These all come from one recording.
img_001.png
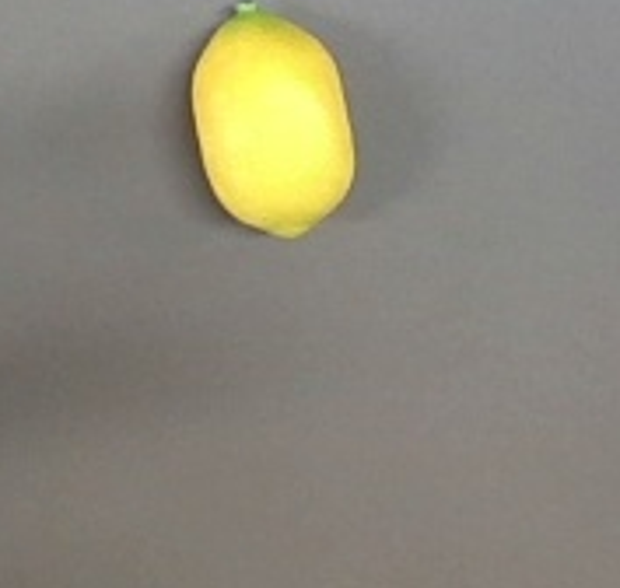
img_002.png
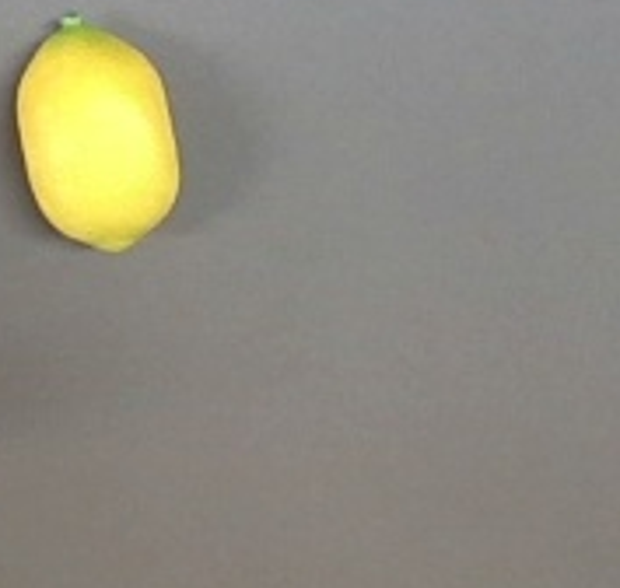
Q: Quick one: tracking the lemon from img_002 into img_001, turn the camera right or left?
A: right
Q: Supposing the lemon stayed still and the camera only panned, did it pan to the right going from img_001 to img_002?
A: yes
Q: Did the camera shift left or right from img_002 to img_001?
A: left
